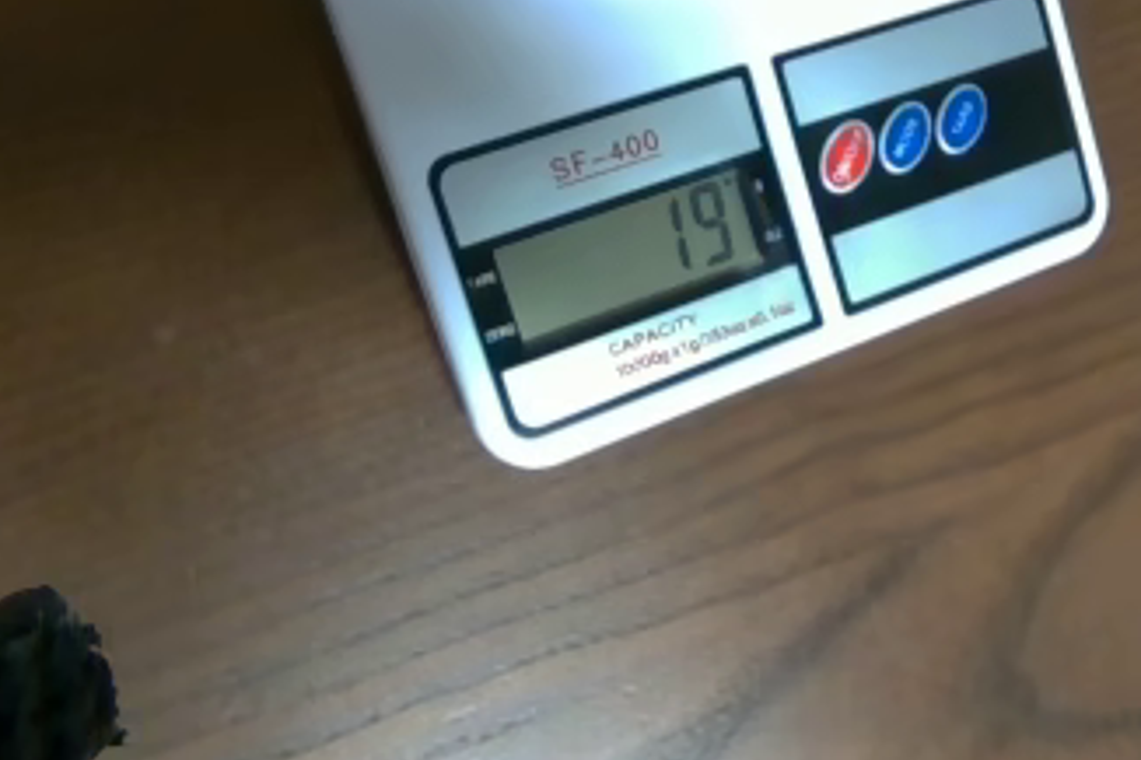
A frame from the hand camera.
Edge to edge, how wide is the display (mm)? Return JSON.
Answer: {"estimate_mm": 18}
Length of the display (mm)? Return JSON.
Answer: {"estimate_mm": 51}
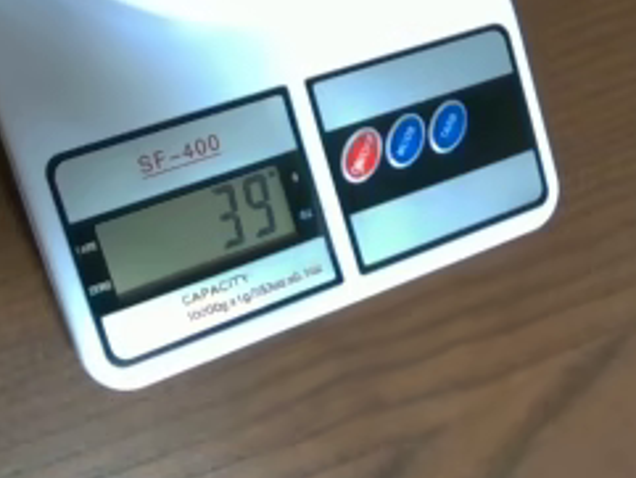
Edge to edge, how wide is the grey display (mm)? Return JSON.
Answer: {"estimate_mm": 18}
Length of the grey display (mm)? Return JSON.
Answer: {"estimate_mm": 50}
